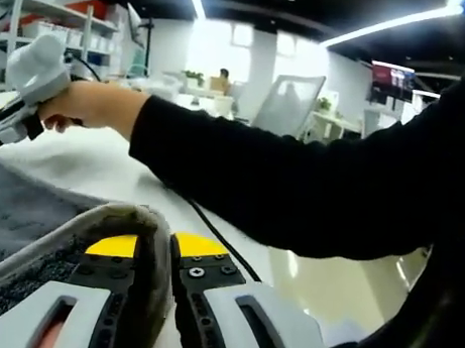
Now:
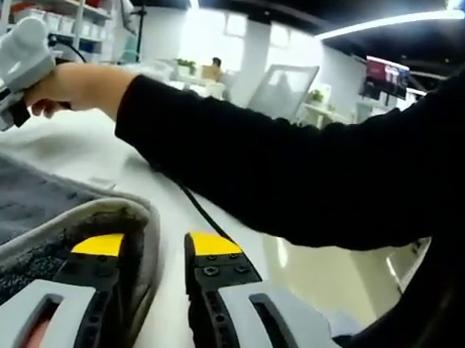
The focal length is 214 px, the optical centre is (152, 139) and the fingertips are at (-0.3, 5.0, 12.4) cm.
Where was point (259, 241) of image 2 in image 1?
[266, 254]
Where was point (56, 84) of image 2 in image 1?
[70, 100]
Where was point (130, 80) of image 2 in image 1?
[144, 101]
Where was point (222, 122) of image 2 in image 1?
[231, 141]
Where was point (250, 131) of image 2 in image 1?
[257, 149]
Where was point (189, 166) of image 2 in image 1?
[199, 185]
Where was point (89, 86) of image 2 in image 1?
[102, 105]
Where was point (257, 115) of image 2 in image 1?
[265, 133]
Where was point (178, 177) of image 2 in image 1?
[188, 194]
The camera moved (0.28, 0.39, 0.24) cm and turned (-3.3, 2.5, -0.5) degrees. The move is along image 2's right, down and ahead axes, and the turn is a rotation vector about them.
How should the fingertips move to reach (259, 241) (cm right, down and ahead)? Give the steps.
In image 1: (266, 254)
Lens distortion: too large to triangulate
Estimated depth: about 18.5 cm
Right of the camera: about 11.3 cm
Down from the camera: about 10.7 cm
Offset = (right, down, depth) - fingertips = (11.3, 10.7, 18.5) - (-0.3, 5.0, 12.4) = (11.6, 5.7, 6.1) cm
If I closed now, would that point be between the fingertips? no
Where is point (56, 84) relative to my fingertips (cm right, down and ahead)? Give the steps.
In image 1: (70, 100)
Lens distortion: too large to triangulate
Estimated depth: about 26.6 cm
Right of the camera: about -13.1 cm
Down from the camera: about -7.6 cm
Offset = (right, down, depth) - fingertips = (-13.1, -7.6, 26.6) - (-0.3, 5.0, 12.4) = (-12.8, -12.6, 14.2) cm
If I closed now, would that point be between the fingertips? no
